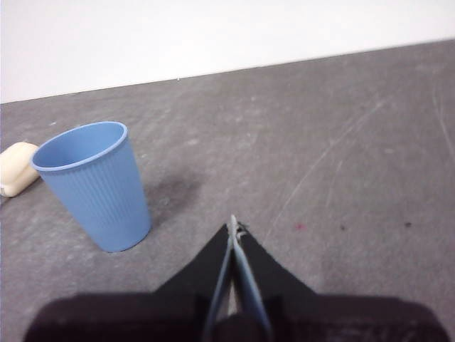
How far in front of the tool tip does the cup sit along the gripper's axis, ignoring sideways offset?
Around 117 mm.
How far apart sideways are the gripper tips and the cup, and in what direction?
Left by 113 mm.
